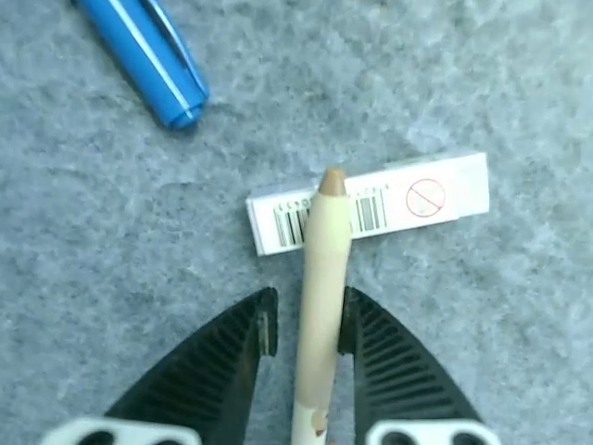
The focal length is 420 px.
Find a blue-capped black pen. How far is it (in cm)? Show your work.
Location: (136, 28)
Edges: (124, 69), (177, 32)
Apparent size = √((177 − 124)² + (69 − 32)²) = 65 px
Physical size ≈ 1.5 cm
Depth = focal length × physical size / apparent size = 420 × 1.5 / 65 = 9.7 cm
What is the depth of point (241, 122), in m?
0.112
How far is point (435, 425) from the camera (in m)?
0.074
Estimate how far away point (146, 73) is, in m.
0.099
